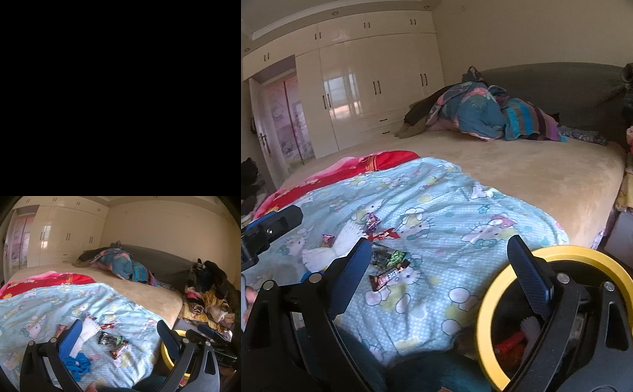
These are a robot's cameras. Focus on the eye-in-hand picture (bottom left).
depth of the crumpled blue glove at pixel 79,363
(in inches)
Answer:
The depth is 6.5 inches.
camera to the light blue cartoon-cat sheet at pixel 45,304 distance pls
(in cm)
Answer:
Looks like 32.8 centimeters.
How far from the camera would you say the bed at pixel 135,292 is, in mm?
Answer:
827 millimeters or so.
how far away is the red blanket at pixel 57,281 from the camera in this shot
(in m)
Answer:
Its depth is about 0.568 meters.
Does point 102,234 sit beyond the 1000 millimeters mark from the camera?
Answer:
Yes
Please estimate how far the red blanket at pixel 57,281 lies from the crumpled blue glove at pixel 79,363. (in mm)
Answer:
Straight line: 603 millimeters.
